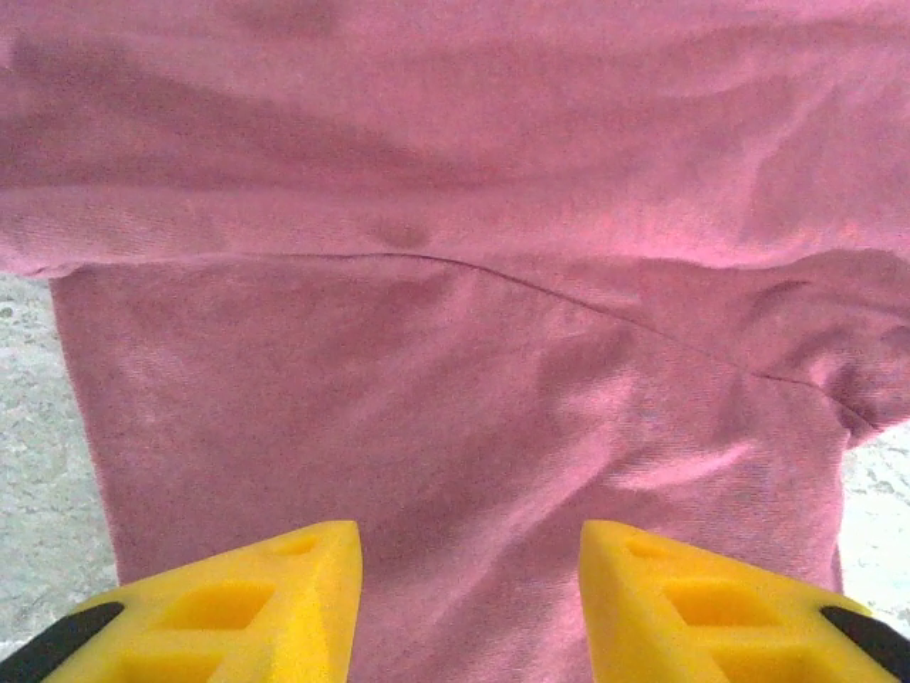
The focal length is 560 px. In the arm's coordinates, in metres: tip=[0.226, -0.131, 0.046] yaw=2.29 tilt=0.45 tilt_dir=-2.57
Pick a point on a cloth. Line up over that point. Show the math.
Cloth: pixel (469, 278)
Where the gripper would land: (459, 496)
Gap right in the image ≈ 0.002 m
Gap up in the image ≈ 0.050 m
Image right, in the arm's axes = (cos(yaw), sin(yaw)) = (cos(2.29), sin(2.29)) = (-0.659, 0.752)
Image up, in the arm's axes = (-sin(yaw), cos(yaw)) = (-0.752, -0.659)
Move = gap right * image right + gap up * image up = 0.002 * (-0.659, 0.752) + 0.050 * (-0.752, -0.659) = (-0.039, -0.031) m
Target = tip + move = (0.226, -0.131) + (-0.039, -0.031) = (0.187, -0.162) m
Distance to move = sqrt((-0.039)^2 + (-0.031)^2) = 0.050 m
Lined up before the move (within 0.02 m)? 0.050 >= 0.02, so no
